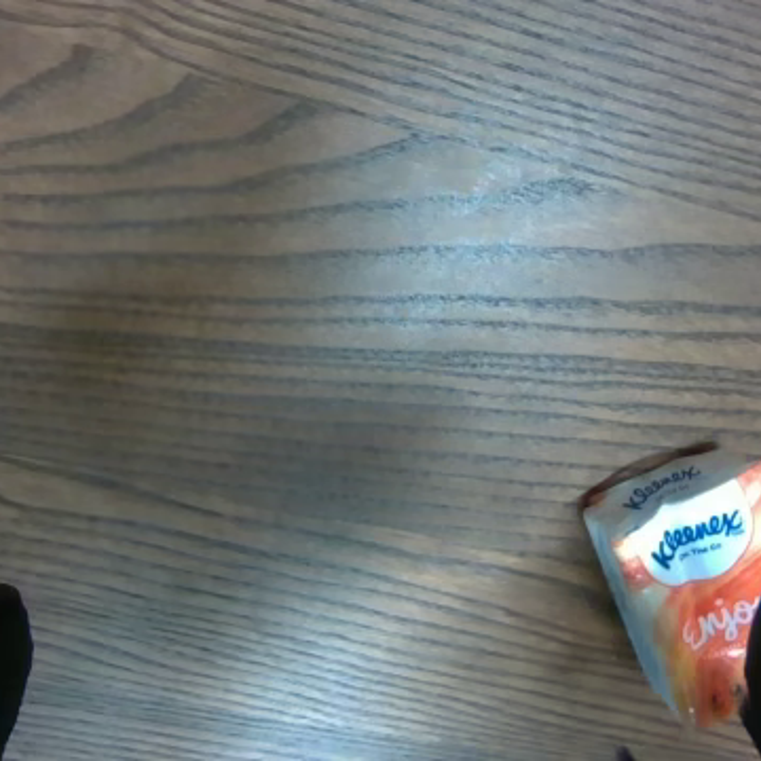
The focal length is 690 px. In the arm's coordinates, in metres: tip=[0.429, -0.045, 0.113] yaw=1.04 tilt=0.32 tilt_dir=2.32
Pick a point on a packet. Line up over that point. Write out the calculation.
Packet: at (681, 516)
Spot straight below the gripper: (338, 432)
Gap right in the image ≈ 0.099 m
Gap up in the image ≈ -0.021 m
Image right, in the arm's axes = (cos(yaw), sin(yaw)) = (cos(1.04), sin(1.04)) = (0.506, 0.862)
Image up, in the arm's axes = (-sin(yaw), cos(yaw)) = (-0.862, 0.506)
Move = gap right × image right + gap up × image up = 0.099 × (0.506, 0.862) + (-0.021) × (-0.862, 0.506) = (0.068, 0.075) m
Goal = tip + move = (0.429, -0.045) + (0.068, 0.075) = (0.497, 0.030) m
Distance to move = √(0.068² + 0.075²) = 0.101 m
Already lined up (within 0.02 m)? 0.101 ≥ 0.02, so no
